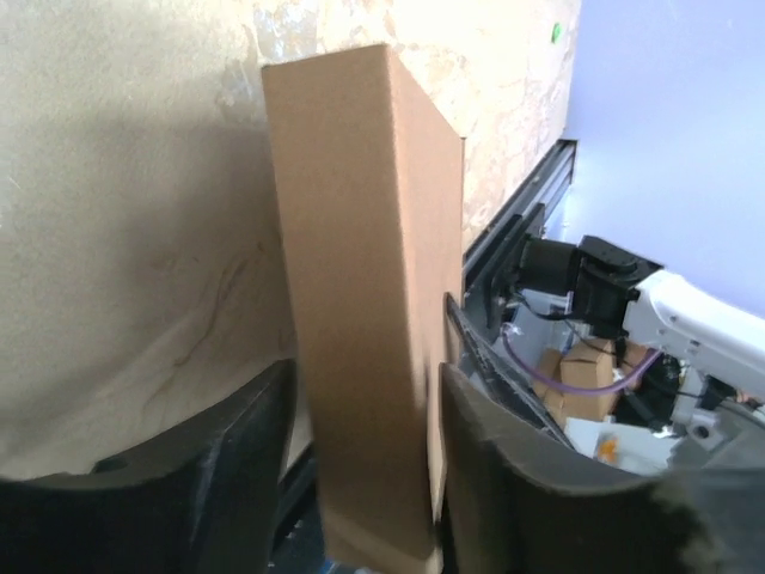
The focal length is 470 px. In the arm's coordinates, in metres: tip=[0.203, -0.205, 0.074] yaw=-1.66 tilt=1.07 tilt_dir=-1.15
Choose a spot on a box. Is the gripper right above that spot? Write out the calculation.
Box: pixel (367, 156)
Going straight down, the gripper lands at: (214, 315)
Offset right in the picture ≈ -0.017 m, ignoring height (the point only appears right of the landing spot because of the viewpoint)
Offset up in the picture ≈ 0.068 m
Picture right, in the arm's axes = (cos(yaw), sin(yaw)) = (cos(-1.66), sin(-1.66)) = (-0.089, -0.996)
Picture up, in the arm's axes = (-sin(yaw), cos(yaw)) = (0.996, -0.089)
Move = offset right × picture right + offset up × picture up = -0.017 × (-0.089, -0.996) + 0.068 × (0.996, -0.089) = (0.069, 0.011) m
New position = tip + move = (0.203, -0.205) + (0.069, 0.011) = (0.272, -0.194) m
Length of the move = √(0.069² + 0.011²) = 0.070 m
Lined up (within 0.02 m)? 0.070 ≥ 0.02, so no
